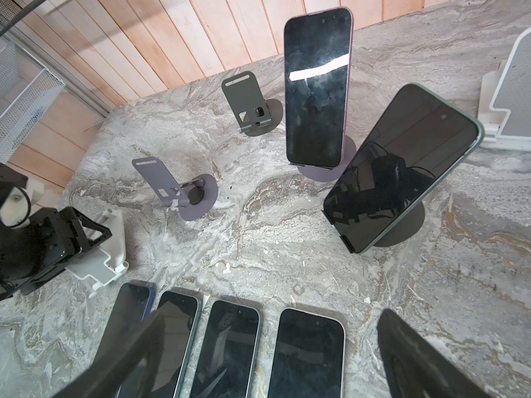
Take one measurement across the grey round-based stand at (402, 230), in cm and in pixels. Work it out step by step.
Physical size ≈ 5.7 cm
Endpoints: (386, 246), (424, 211)
Size in pixels = √((424 − 386)² + (246 − 211)²) = 52 px
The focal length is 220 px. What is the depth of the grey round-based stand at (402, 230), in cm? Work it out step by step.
Distance from the camera = focal length × physical size / size in pixels = 220 × 5.7 / 52 = 24.1 cm
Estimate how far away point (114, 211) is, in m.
0.448
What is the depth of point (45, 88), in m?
0.539
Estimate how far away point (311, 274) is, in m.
0.265
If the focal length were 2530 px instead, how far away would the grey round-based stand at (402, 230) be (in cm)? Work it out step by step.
Distance from the camera = focal length × physical size / size in pixels = 2530 × 5.7 / 52 = 277.3 cm
